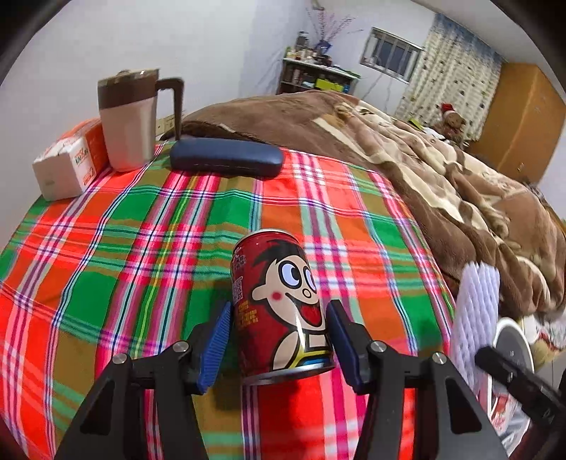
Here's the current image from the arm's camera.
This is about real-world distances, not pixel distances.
The distance separating the spot at pixel x=299, y=236 and the spot at pixel x=452, y=144 is roughly 236.0 cm.
A string stretched from the spot at pixel x=135, y=121 to the spot at pixel x=328, y=405 would measure 33.5 cm.
The straight-line distance between the spot at pixel x=195, y=341 and the spot at pixel x=303, y=157 is 30.0 cm.
Of the spot at pixel x=452, y=144 and the spot at pixel x=303, y=157, the one nearer the lens is the spot at pixel x=303, y=157.
